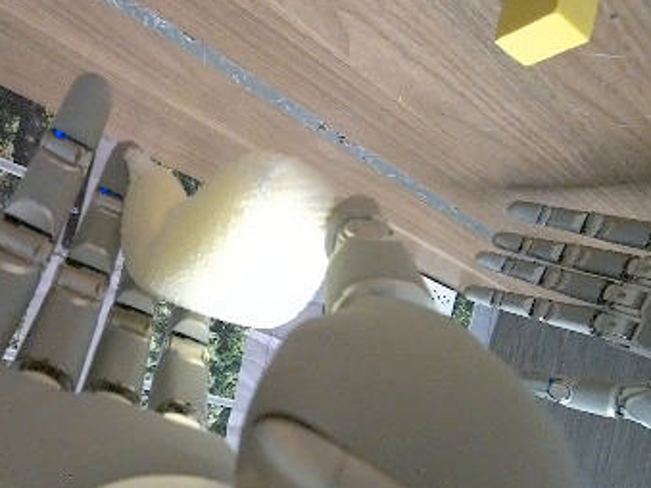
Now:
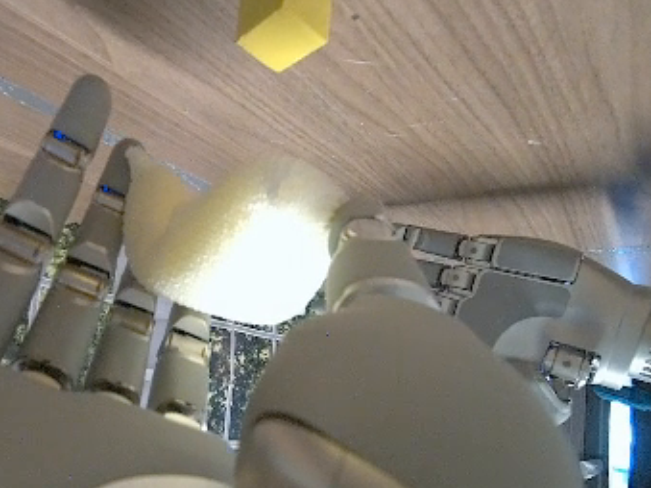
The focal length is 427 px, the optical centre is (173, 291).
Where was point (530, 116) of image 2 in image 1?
out of view
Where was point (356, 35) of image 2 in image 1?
[609, 31]
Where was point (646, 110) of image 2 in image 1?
out of view
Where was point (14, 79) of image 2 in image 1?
[251, 69]
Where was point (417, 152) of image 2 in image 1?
[646, 144]
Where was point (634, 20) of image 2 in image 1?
out of view
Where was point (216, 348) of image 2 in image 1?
hidden
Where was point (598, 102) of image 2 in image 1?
out of view
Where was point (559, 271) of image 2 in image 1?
out of view
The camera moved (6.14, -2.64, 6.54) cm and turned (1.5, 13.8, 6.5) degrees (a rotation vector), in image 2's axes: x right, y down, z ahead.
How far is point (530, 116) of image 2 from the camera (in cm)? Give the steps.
Same point in image 1: out of view, so can't triangulate
Estimated depth ≈ 22.3 cm
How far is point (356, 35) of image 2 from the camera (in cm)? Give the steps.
Same point in image 1: (609, 31)
Lens distortion: small, but non-square pixels can throw off triangulation
Estimated depth ≈ 18.8 cm
